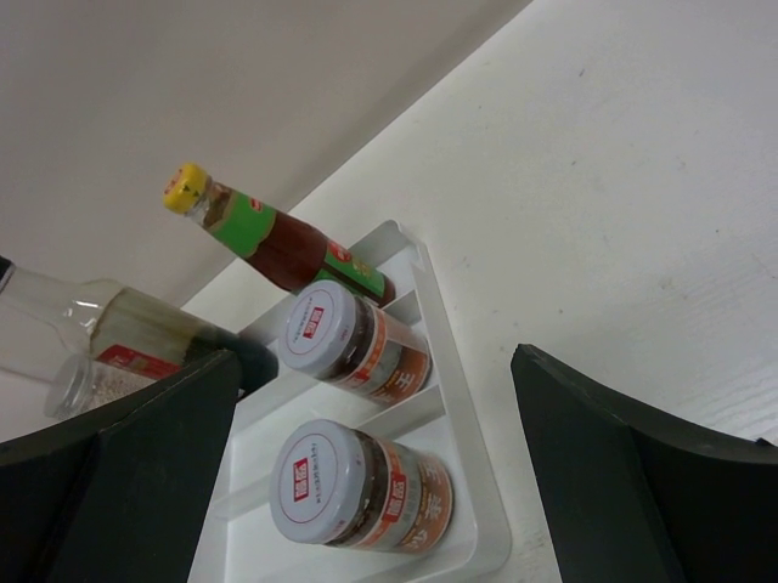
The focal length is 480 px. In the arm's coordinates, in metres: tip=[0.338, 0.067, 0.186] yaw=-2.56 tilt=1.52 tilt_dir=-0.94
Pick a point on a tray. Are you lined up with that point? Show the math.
Tray: pixel (241, 547)
Spot straight below the gripper: (589, 470)
Gap right in the picture: about -0.299 m
Gap up in the picture: about -0.007 m
Picture right, in the arm's axes = (cos(yaw), sin(yaw)) = (cos(-2.56), sin(-2.56)) = (-0.836, -0.549)
Picture up, in the arm's axes = (-sin(yaw), cos(yaw)) = (0.549, -0.836)
Move = gap right * picture right + gap up * picture up = -0.299 * (-0.836, -0.549) + (-0.007) * (0.549, -0.836) = (0.246, 0.170) m
New position = tip + move = (0.338, 0.067) + (0.246, 0.170) = (0.584, 0.237) m
Distance to move = sqrt(0.246^2 + 0.170^2) = 0.299 m
Lined up (within 0.02 m)? 0.299 >= 0.02, so no
